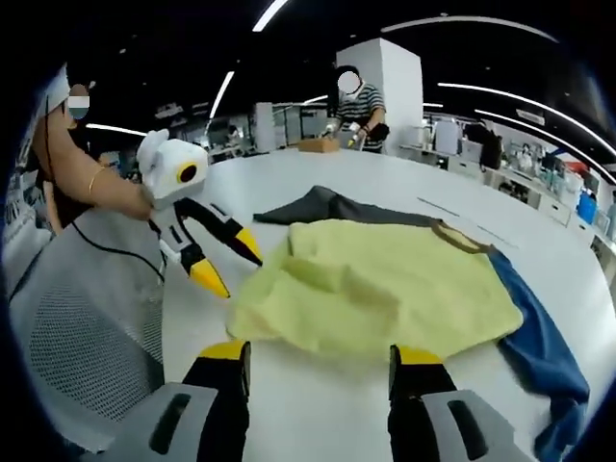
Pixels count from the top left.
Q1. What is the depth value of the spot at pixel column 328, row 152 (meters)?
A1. Around 1.26m.

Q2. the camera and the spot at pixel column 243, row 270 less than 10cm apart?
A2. No

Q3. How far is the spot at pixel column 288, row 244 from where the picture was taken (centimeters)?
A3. Around 28cm.

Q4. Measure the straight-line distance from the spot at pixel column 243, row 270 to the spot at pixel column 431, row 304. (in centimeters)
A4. Approximately 23cm.

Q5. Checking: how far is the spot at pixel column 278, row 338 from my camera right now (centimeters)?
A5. Depth: 17cm.

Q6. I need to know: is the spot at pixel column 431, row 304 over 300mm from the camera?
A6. No

